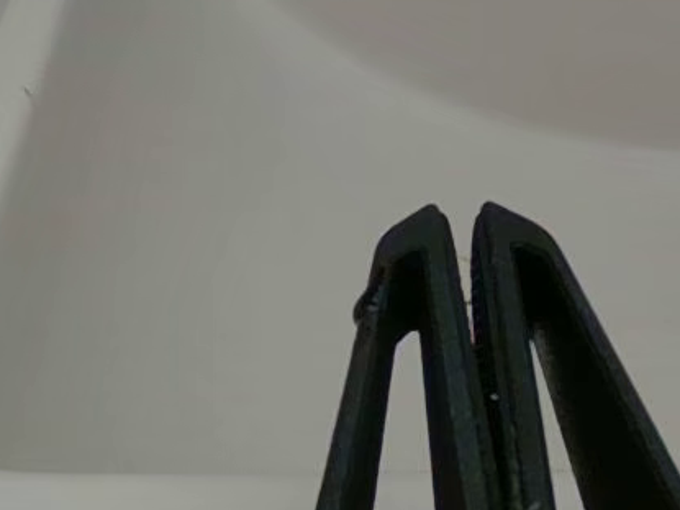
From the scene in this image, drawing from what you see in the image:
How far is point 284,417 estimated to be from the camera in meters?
0.28

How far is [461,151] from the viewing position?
0.43 m

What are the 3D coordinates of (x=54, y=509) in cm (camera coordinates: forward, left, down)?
(13.7, 3.7, 3.3)

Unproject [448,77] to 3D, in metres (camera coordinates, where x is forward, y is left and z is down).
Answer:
(0.439, -0.044, -0.072)

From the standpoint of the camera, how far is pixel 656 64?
1.455ft

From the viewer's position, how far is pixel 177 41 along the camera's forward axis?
371mm

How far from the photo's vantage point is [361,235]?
0.36 metres

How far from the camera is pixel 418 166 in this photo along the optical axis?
0.42 meters

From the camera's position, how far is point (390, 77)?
43.6 centimetres

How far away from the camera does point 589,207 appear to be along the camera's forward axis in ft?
1.39

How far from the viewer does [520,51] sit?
438 mm

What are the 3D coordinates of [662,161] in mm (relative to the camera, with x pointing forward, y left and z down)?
(452, -138, -40)
